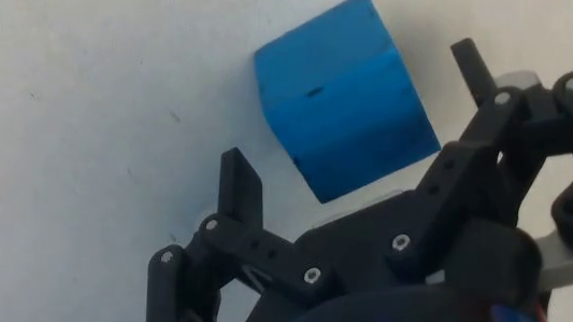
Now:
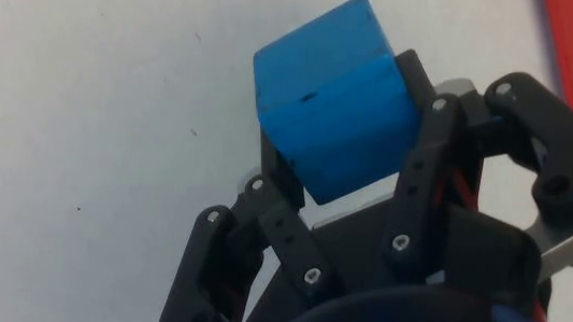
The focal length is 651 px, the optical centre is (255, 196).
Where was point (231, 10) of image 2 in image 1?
[225, 82]
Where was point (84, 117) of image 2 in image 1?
[17, 230]
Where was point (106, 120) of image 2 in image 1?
[50, 231]
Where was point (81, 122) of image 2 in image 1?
[12, 236]
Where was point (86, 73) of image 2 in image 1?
[16, 175]
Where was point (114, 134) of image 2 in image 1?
[61, 247]
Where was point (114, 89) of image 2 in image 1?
[58, 193]
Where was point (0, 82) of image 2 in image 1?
out of view
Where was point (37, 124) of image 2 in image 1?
out of view
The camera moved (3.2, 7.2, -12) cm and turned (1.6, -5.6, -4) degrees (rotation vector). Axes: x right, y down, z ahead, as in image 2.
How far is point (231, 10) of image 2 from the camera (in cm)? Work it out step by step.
Same point in image 1: (225, 82)
Lens distortion: small
With the camera's turn undone = (225, 82) rotated by (-1.6, 5.6, 4) degrees = (296, 101)
Shift in y = 101 - 10 = 91 px
Pixels from centre = 101 - 196 = -95 px
Depth = (focal length * move down - pixels from centre * move ahead) / shift = (651 * 7.2 - (-95) * (-12)) / 91 = (4687.2 - 1140) / 91 = 3547.2 / 91 = 39.0 cm
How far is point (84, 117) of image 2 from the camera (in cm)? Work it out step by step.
Same point in image 1: (17, 230)
Lens distortion: small
With the camera's turn undone = (17, 230) rotated by (-1.6, 5.6, 4) degrees = (84, 233)
Shift in y = 233 - 117 = 116 px
Pixels from centre = 233 - 196 = 37 px
Depth = (focal length * move down - pixels from centre * move ahead) / shift = (651 * 7.2 - 37 * (-12)) / 116 = (4687.2 - (-444)) / 116 = 5131.2 / 116 = 44.2 cm
